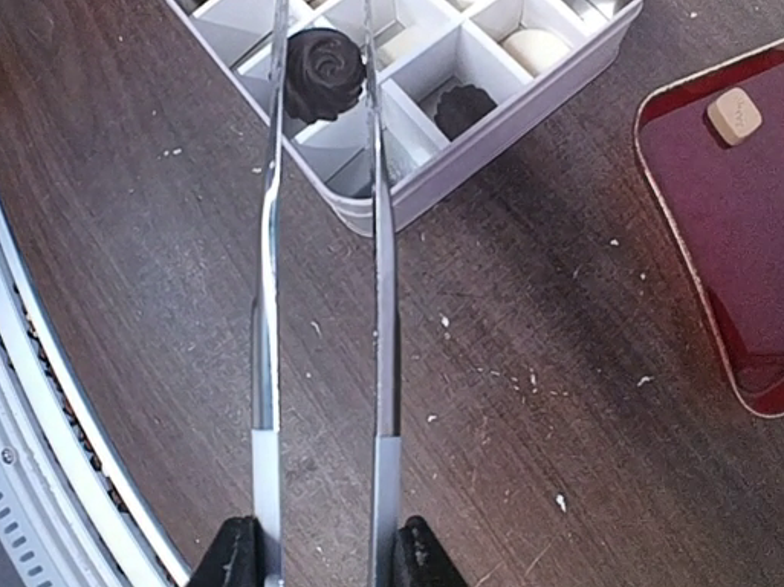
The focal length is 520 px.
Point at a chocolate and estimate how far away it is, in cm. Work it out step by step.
Location: (326, 68)
Opposite edges: (286, 76), (364, 76)
Span in pixels = 364 - 286 = 78 px
Real span ≈ 2.0 cm
Depth = focal length * real span / span in pixels = 520 * 2.0 / 78 = 13.3 cm
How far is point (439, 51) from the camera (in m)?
0.21
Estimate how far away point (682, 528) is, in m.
0.19
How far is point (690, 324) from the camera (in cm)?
20.3
